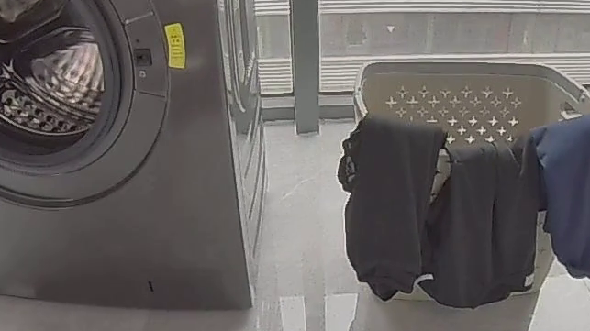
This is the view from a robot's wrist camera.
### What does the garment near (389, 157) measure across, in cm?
11.1 cm

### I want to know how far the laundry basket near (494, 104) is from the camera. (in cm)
86.9 cm

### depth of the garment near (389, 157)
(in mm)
621 mm

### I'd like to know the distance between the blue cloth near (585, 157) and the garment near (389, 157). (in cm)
27.7 cm

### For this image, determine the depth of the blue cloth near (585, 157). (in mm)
597 mm

